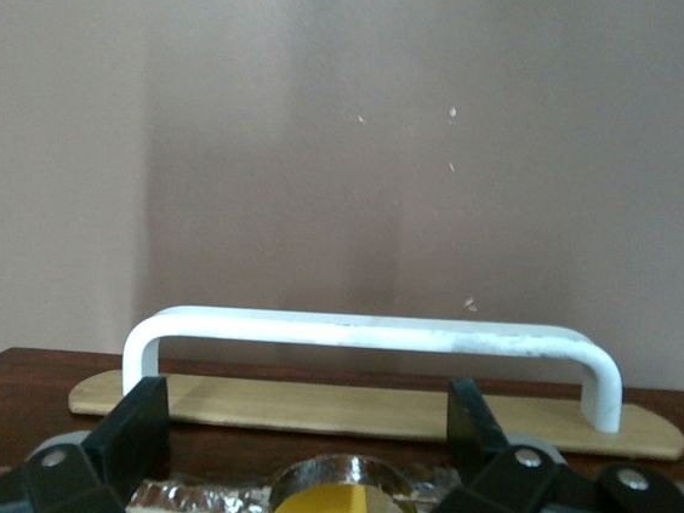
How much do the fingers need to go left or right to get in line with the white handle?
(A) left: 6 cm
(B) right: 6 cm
B
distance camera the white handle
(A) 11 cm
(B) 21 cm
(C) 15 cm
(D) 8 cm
C
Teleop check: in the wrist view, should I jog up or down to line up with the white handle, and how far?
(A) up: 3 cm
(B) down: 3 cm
A
